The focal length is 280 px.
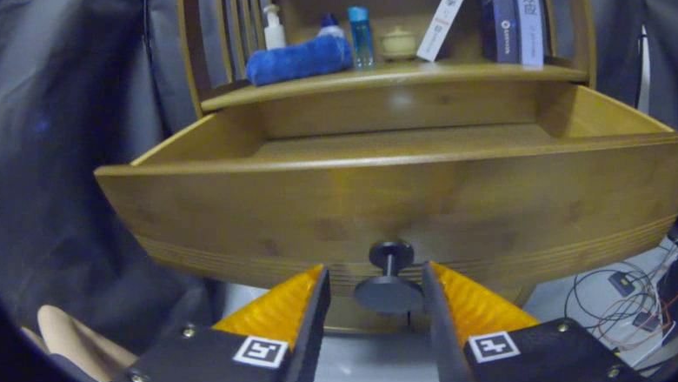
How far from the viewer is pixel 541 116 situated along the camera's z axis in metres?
0.342

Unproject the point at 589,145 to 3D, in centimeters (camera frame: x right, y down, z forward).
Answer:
(12.8, -2.3, 10.3)

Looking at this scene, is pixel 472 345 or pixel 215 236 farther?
pixel 215 236

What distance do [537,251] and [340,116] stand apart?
35.9 cm

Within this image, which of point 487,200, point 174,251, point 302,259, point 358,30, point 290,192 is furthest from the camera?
point 358,30

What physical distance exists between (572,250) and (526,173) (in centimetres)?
9.1

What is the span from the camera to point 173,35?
562mm

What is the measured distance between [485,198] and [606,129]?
0.215 metres

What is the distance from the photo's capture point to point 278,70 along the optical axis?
1.281ft

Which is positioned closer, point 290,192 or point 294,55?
point 290,192

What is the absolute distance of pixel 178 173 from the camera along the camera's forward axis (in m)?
0.166

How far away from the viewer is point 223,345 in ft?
0.233

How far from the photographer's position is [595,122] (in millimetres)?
206

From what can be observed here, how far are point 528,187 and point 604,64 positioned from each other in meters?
0.854

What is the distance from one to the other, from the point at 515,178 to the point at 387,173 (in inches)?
2.57

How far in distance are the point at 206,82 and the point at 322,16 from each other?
35.8cm

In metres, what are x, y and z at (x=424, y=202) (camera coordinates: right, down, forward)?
(0.043, 0.007, 0.139)

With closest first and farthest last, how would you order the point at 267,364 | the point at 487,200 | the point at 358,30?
the point at 267,364, the point at 487,200, the point at 358,30

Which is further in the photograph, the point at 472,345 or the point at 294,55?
the point at 294,55

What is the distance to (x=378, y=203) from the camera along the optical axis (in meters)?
0.145

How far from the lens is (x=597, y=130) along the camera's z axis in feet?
0.670

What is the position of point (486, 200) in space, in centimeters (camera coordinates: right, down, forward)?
(7.5, 0.7, 13.2)

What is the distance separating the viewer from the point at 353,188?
5.62 inches
